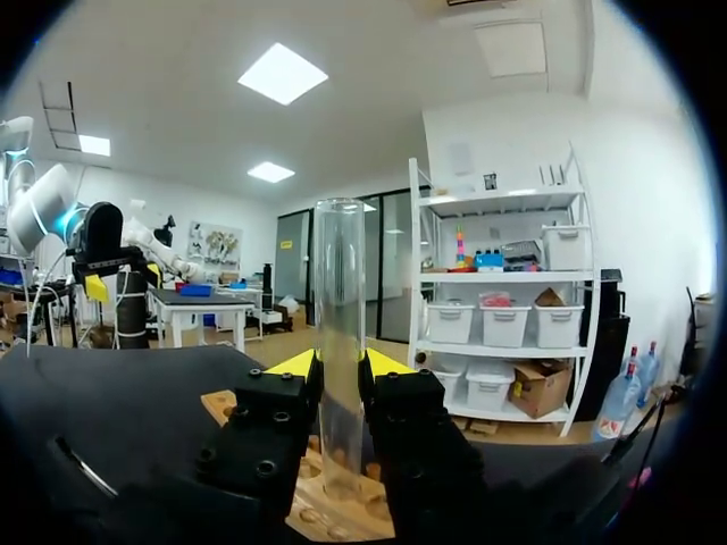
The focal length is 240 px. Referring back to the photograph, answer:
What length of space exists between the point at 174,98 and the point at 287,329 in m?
3.809

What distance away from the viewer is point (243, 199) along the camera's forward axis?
5218 millimetres

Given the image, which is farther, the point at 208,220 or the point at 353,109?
the point at 208,220

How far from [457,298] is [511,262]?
0.572 metres

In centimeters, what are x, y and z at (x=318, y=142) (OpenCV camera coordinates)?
(-40.5, -163.8, 292.6)

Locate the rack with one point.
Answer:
(329, 517)

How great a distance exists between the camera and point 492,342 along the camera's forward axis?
3.646 feet

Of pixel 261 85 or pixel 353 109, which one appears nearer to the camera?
pixel 261 85

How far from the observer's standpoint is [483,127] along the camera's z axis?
61.17 inches

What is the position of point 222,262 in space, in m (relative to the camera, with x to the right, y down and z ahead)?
(-2.762, -0.029, 4.742)

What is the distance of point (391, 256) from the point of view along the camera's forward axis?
3545 mm

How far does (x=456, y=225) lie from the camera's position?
1757mm

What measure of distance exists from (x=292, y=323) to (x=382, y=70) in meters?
3.739

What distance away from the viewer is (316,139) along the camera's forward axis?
2831 mm

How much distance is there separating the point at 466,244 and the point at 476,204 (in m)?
0.393

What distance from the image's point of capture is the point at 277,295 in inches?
203.14

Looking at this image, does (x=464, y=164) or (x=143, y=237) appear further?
(x=464, y=164)

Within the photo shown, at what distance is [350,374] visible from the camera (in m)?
0.099
